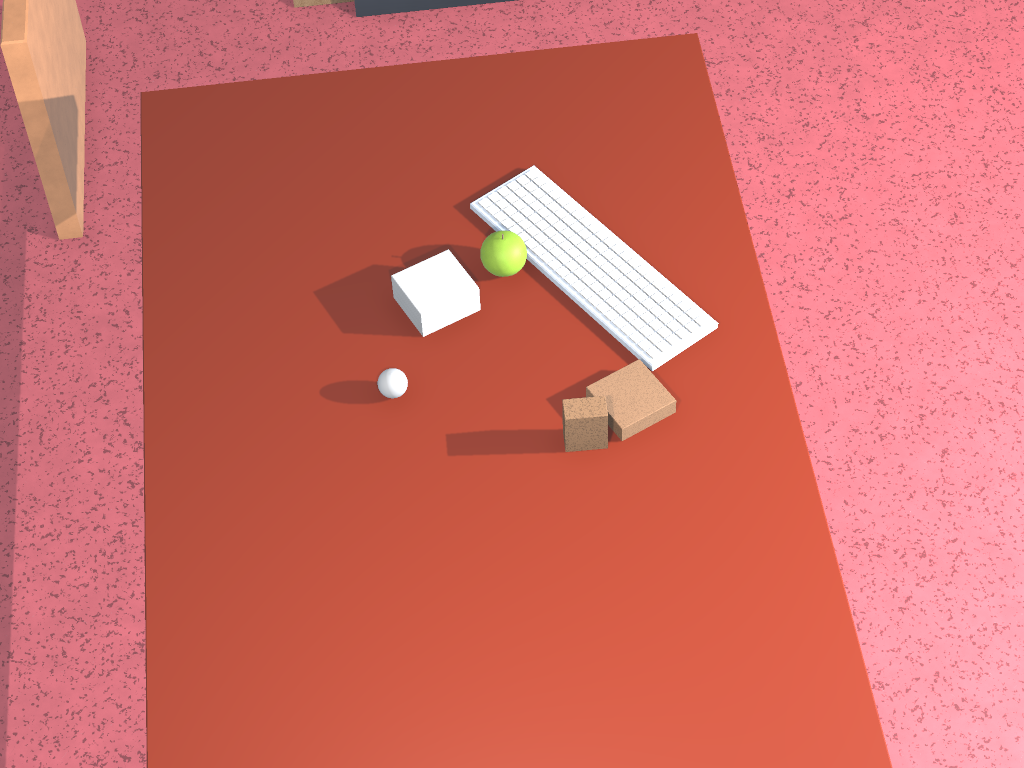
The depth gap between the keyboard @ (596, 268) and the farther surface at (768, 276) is 1.16 metres.
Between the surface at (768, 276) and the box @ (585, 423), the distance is 1.50 metres.
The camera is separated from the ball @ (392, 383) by 2.94 metres.
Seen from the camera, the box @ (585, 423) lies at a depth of 2.86 metres.
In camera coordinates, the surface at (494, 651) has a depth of 2.70 metres.
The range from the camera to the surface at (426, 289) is 3.04 metres.
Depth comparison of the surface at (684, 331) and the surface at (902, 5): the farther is the surface at (902, 5).
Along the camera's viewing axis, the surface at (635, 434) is 2.92 metres out.
